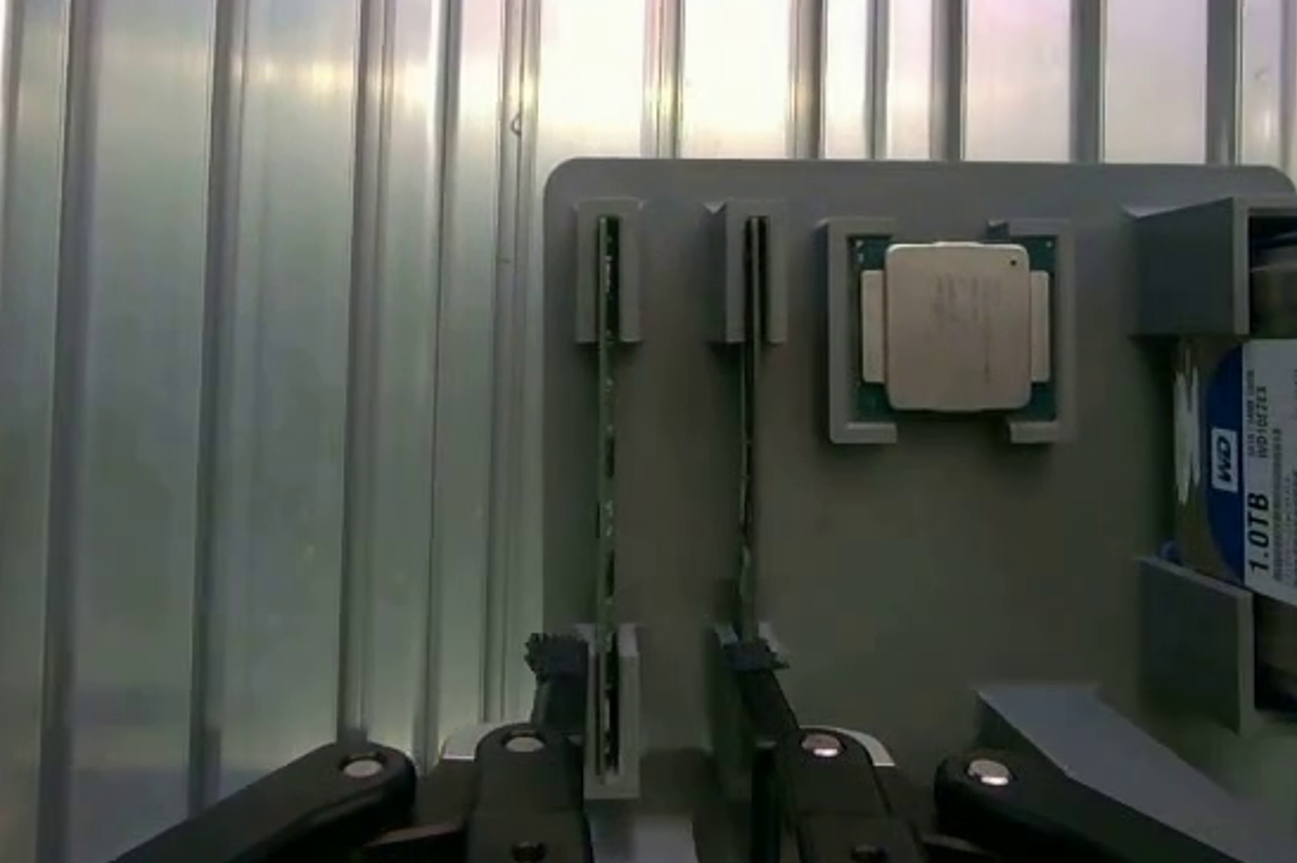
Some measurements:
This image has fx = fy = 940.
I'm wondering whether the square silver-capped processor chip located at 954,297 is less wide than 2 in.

Yes.

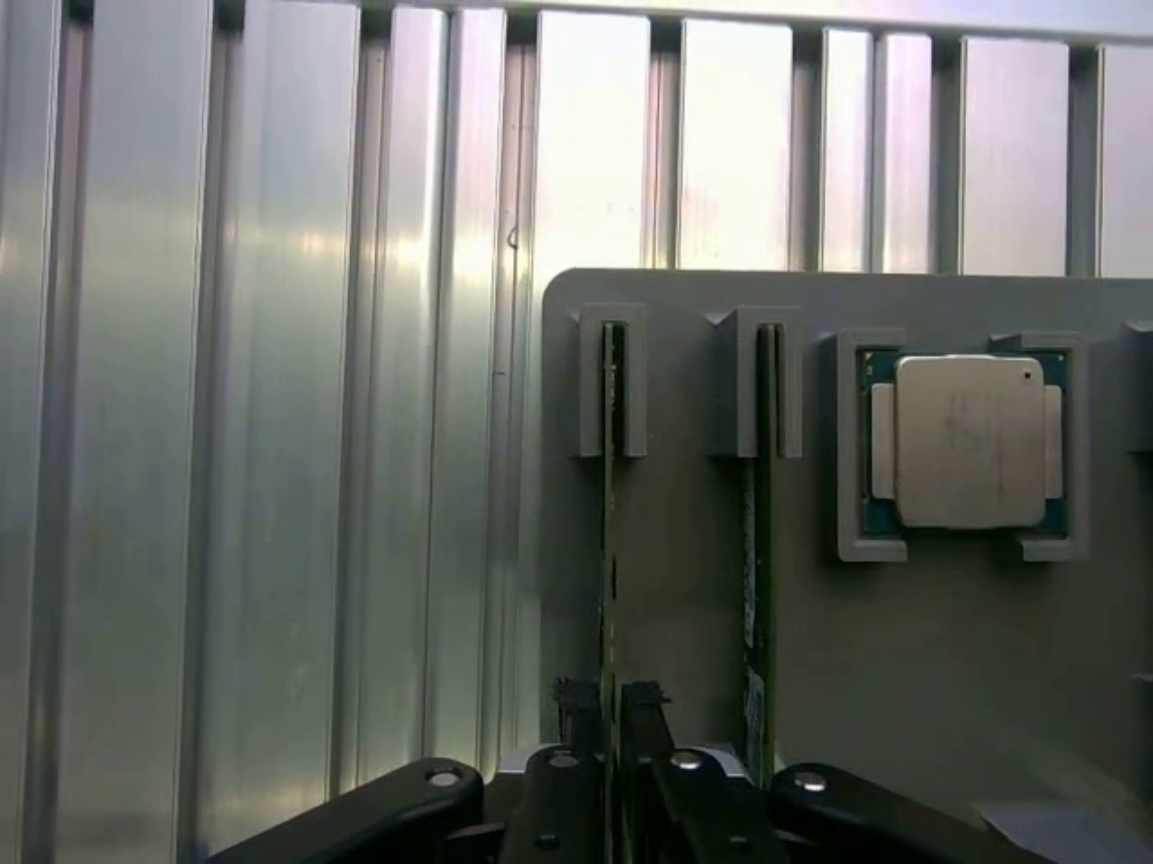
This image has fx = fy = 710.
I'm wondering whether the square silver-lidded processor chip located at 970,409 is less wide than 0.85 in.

No.

